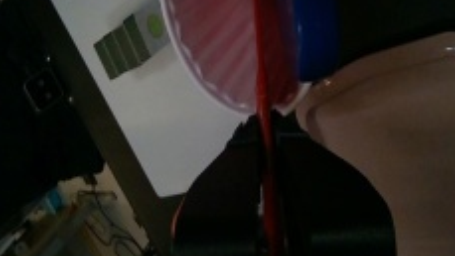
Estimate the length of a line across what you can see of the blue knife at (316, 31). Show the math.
Actual size ≈ 1.5 cm
Edges: (297, 33), (337, 30)
Apparent size = √((337 - 297)² + (33 - 30)²) = 40 px
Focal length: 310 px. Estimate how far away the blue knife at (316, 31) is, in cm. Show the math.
Depth = focal length · actual size / apparent size = 310 · 1.5 / 40 = 11.6 cm
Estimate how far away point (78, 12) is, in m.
0.425
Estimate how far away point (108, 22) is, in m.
0.403
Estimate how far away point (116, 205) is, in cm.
218.5
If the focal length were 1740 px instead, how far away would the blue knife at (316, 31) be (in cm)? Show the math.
Depth = focal length · actual size / apparent size = 1740 · 1.5 / 40 = 65.2 cm
